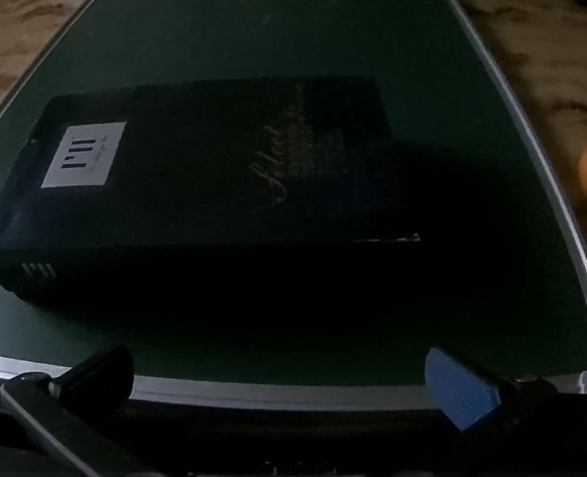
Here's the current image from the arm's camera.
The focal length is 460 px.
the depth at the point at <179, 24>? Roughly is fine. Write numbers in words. Five hundred thirty-seven millimetres.
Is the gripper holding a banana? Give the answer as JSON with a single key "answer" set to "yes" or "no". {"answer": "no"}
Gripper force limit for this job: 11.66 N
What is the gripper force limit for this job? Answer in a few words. 11.66 N
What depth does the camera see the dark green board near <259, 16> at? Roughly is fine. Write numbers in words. Five hundred forty-five millimetres.
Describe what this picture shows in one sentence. A dark box with a pale label and faint script lettering lies on a dark green surface with a light rim, with two gripper fingers visible at the bottom corners.
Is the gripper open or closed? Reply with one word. Open
